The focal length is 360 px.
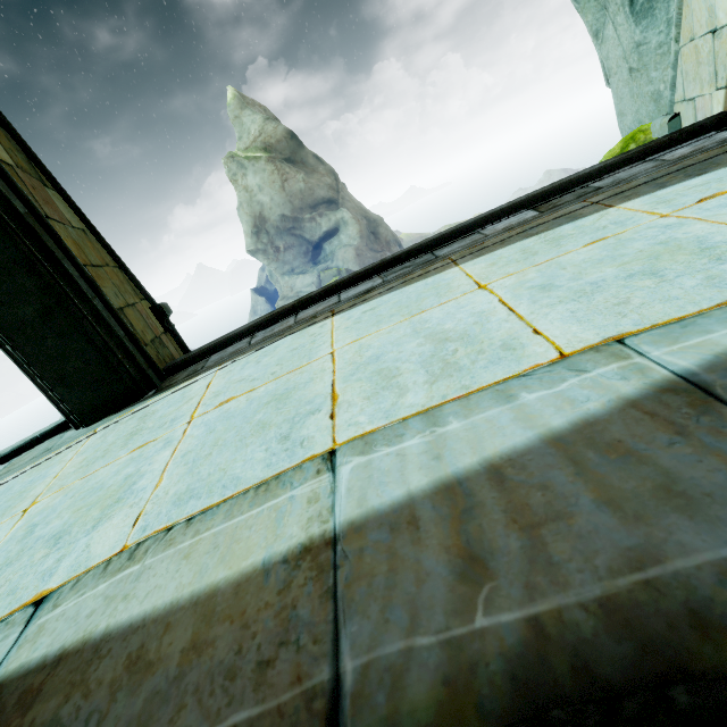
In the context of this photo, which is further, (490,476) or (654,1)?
(654,1)

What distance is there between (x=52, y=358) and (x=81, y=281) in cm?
65

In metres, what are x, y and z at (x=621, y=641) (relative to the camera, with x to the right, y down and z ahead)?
(0.32, 0.34, 0.45)

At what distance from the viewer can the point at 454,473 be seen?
2.66 ft

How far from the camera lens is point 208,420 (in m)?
1.86

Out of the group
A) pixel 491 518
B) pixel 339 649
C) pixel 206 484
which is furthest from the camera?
pixel 206 484

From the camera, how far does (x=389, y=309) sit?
88.7 inches

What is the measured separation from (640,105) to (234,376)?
6.19 m

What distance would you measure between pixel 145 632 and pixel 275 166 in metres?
46.0

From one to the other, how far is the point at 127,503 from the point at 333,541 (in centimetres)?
105

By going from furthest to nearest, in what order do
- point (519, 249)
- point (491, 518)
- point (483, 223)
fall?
point (483, 223) → point (519, 249) → point (491, 518)

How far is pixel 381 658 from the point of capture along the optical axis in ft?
1.79

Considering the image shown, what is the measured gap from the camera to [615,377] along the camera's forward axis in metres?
0.86

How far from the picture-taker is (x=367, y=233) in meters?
40.6

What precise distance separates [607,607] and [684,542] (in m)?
0.15

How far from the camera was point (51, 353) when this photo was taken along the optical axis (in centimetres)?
282

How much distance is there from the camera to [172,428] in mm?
2002

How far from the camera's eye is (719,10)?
104 inches

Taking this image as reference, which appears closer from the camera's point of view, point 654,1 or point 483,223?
point 483,223

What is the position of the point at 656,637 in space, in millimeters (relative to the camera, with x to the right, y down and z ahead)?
(351, 329, 436)

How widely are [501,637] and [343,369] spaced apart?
1.25 metres

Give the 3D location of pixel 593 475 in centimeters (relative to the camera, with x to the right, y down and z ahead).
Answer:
(42, 20, 66)

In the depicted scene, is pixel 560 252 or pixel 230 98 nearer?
pixel 560 252
